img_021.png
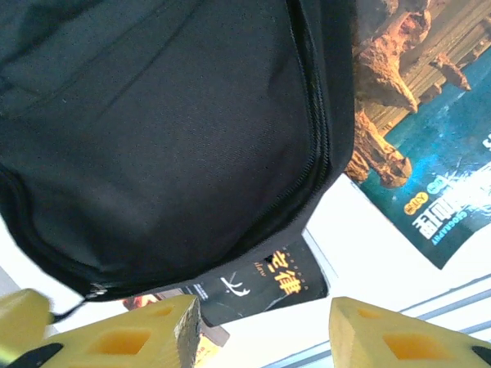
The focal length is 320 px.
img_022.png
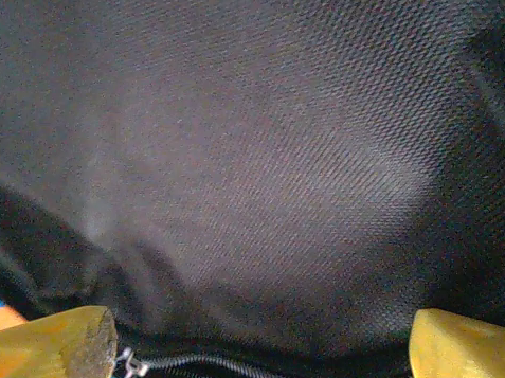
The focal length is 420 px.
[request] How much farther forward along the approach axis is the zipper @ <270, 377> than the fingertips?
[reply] 1.1 centimeters
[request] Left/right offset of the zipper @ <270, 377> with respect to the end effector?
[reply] right 0.2 centimeters
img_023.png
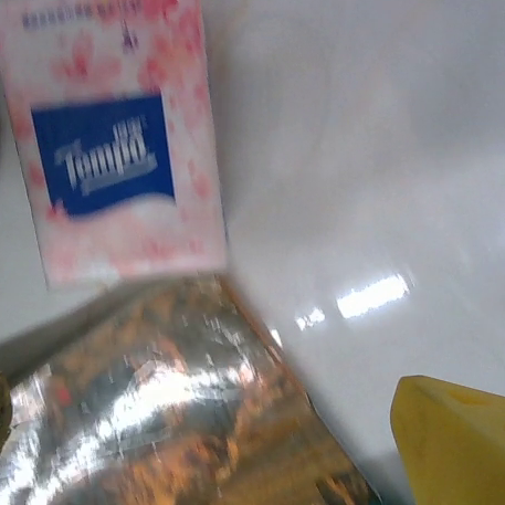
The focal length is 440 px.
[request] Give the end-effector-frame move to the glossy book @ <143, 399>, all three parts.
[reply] left 2.0 centimeters, down 4.6 centimeters, forward 4.2 centimeters
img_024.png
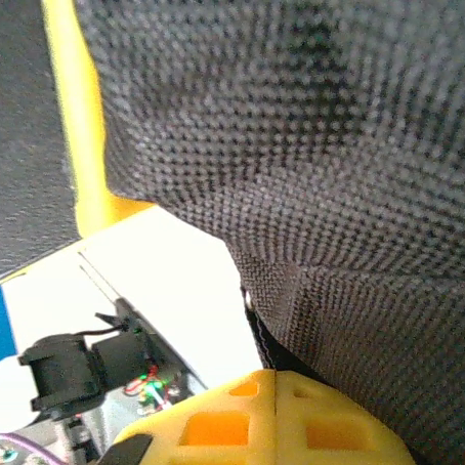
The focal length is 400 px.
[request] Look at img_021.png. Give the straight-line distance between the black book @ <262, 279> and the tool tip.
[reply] 28.6 centimeters
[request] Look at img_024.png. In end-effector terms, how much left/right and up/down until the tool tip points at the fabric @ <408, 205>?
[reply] right 1.4 centimeters, up 5.6 centimeters
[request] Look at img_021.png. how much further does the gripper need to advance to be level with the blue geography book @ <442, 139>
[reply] 17.7 centimeters
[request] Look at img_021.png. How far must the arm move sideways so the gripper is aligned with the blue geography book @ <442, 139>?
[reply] right 14.0 centimeters
